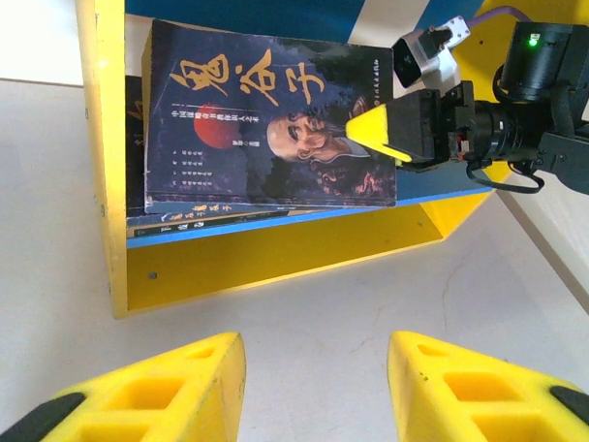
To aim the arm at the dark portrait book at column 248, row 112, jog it 5.4 cm left and 0.8 cm up.
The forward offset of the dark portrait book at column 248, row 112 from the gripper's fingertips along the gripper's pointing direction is 24.3 cm.
